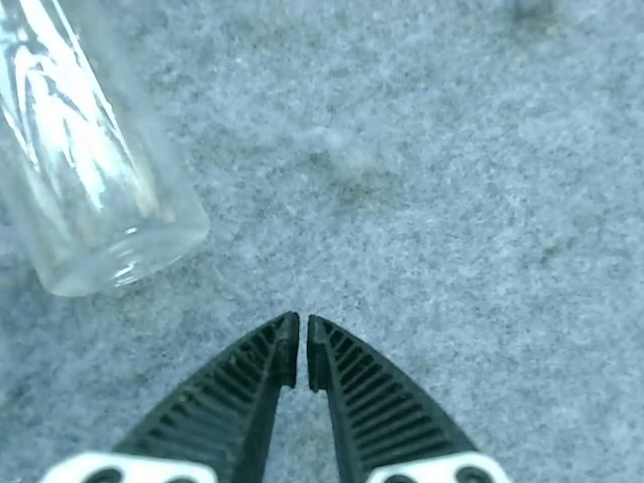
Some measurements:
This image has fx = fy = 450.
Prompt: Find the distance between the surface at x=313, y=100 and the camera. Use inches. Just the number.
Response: 6

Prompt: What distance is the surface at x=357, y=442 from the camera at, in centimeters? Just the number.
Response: 8

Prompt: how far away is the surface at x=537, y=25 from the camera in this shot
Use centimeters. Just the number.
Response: 15

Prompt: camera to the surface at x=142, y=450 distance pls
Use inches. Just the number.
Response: 3

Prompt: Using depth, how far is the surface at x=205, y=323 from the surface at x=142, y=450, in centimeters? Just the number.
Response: 6

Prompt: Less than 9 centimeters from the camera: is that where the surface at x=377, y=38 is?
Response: no

